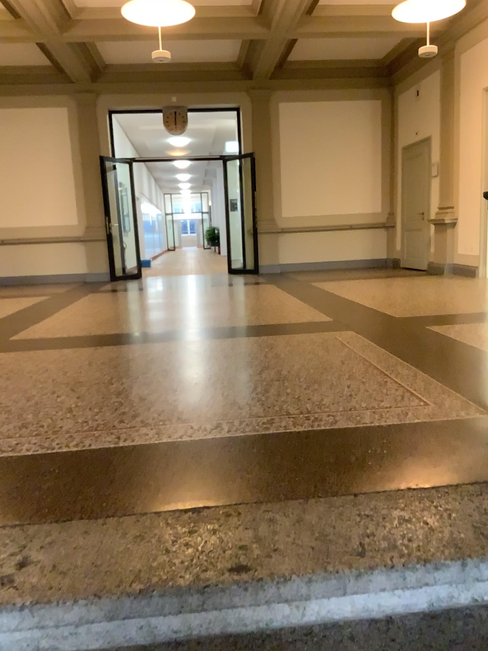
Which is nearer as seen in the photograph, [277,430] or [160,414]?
[277,430]

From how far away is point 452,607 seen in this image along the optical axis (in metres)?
1.32

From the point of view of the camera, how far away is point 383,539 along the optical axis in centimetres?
140

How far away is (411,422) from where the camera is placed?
2.20 meters

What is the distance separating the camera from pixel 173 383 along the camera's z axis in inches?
113

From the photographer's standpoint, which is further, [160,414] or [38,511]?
[160,414]

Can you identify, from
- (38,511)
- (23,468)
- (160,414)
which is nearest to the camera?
(38,511)

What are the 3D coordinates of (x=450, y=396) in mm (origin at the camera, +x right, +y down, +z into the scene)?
(952, 360, 2500)

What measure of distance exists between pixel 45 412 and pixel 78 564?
1.30 m

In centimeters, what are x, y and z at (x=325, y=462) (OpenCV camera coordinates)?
(28, 49, 185)

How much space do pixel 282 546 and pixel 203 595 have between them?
24 centimetres

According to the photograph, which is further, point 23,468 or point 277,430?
point 277,430

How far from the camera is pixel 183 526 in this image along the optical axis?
149 centimetres

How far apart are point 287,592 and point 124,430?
114 centimetres

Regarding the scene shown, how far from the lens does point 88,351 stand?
3752 mm

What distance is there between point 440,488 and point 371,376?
4.16 feet

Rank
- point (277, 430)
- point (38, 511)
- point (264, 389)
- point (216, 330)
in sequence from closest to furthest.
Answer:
point (38, 511) → point (277, 430) → point (264, 389) → point (216, 330)

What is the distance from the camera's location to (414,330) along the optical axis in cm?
393

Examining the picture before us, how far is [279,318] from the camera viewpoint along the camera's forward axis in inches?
183

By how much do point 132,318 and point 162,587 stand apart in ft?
12.3

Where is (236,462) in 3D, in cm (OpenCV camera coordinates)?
(-2, 50, 188)

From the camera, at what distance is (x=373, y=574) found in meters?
1.28

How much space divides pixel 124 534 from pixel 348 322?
3140 mm
